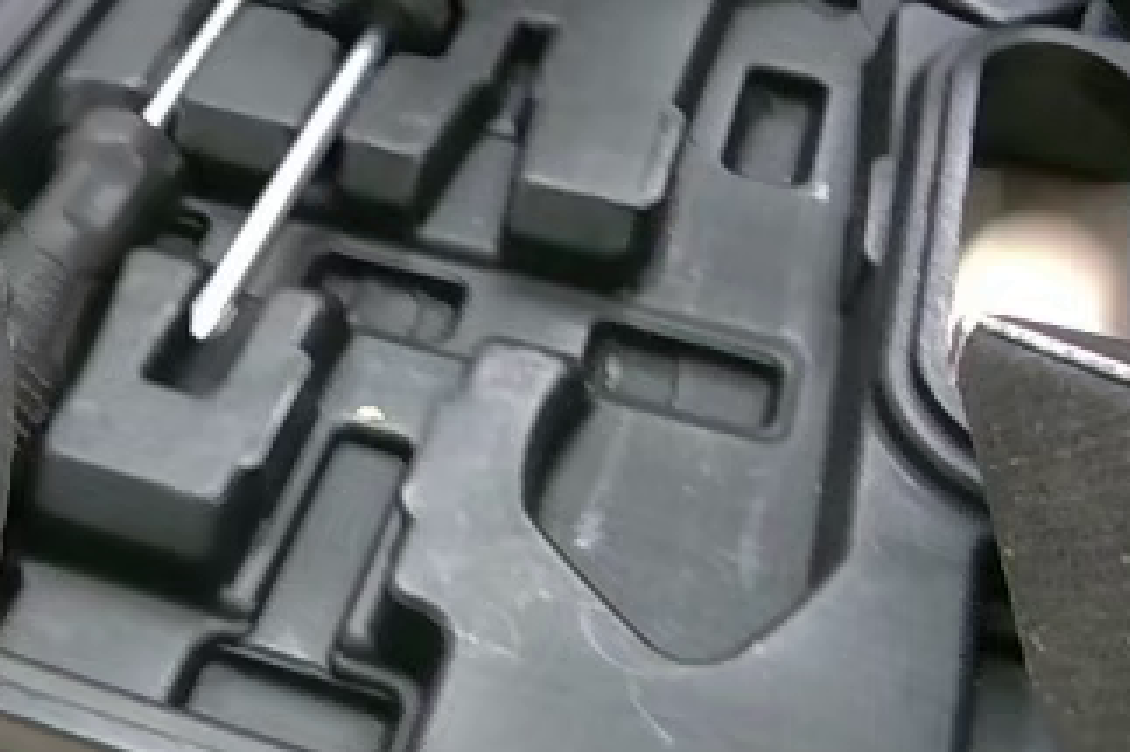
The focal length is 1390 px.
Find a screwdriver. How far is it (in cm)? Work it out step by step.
Location: (113, 180)
Edges: (78, 126), (176, 180)
Size in pixels = sqrt((176 - 78)^2 + (180 - 126)^2) = 112 px
Actual size ≈ 1.6 cm
Depth = focal length * actual size / size in pixels = 1390 * 1.6 / 112 = 19.9 cm
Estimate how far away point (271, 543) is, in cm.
18.2
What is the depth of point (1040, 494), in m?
0.092
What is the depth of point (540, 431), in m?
0.184
